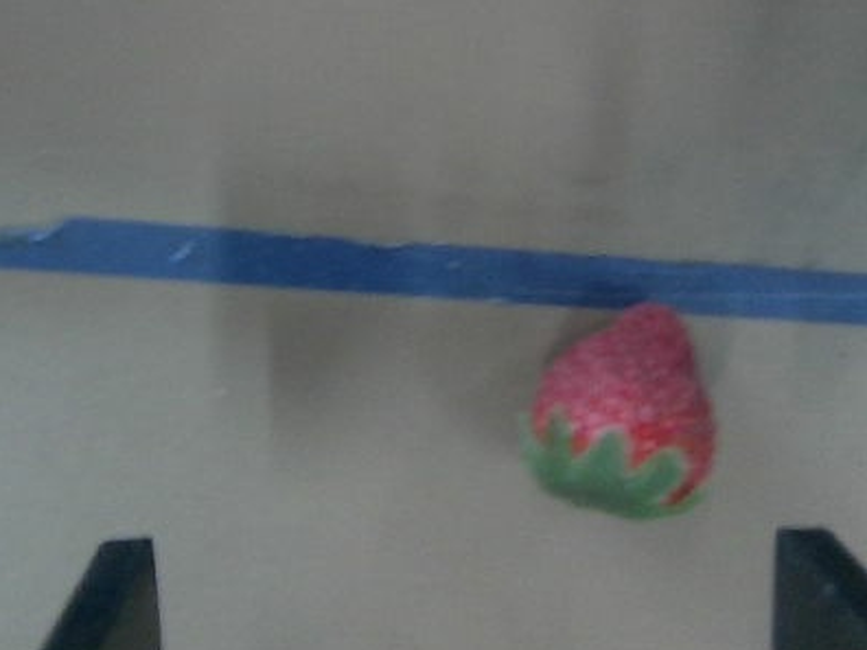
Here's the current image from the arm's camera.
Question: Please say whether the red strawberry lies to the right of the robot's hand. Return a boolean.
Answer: True

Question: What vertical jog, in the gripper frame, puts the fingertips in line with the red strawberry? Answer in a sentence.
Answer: Move 20 mm up.

